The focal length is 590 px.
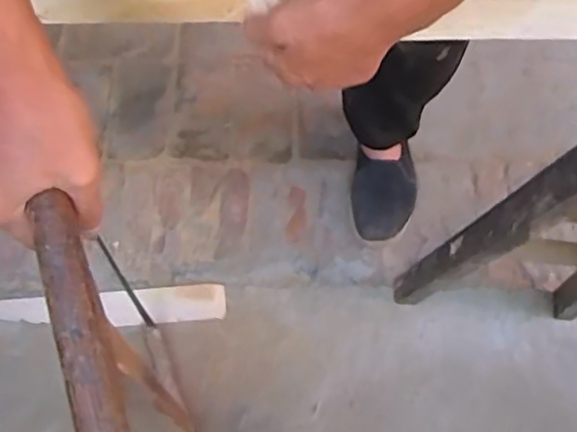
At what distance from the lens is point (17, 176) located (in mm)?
339

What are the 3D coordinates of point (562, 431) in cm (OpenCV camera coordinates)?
(41.5, 32.7, 90.8)

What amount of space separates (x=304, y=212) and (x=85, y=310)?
0.716 meters

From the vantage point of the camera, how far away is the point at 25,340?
0.934 meters

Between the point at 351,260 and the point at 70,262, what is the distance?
0.699 meters

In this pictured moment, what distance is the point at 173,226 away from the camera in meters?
1.024

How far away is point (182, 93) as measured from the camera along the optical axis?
113.9cm

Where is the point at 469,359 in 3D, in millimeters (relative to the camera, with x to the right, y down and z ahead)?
(286, 226, 941)

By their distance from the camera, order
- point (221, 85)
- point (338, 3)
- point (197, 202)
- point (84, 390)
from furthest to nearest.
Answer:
point (221, 85) > point (197, 202) > point (338, 3) > point (84, 390)

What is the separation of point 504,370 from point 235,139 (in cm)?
60.7

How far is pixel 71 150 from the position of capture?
0.345 m

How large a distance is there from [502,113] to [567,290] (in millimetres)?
384

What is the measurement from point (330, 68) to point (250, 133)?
26.83 inches

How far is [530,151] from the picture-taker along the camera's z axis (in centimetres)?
110.2

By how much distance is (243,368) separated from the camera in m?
0.939

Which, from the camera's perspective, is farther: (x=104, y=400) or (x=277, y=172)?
(x=277, y=172)

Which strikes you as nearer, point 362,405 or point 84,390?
point 84,390

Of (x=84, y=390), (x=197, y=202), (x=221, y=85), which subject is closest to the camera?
(x=84, y=390)

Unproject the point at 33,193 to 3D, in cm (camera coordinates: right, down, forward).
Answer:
(-15.3, -1.3, 34.8)

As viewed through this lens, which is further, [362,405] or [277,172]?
[277,172]

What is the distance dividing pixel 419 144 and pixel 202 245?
0.434 m

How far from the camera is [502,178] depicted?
1076 millimetres

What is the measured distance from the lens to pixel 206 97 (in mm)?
1146
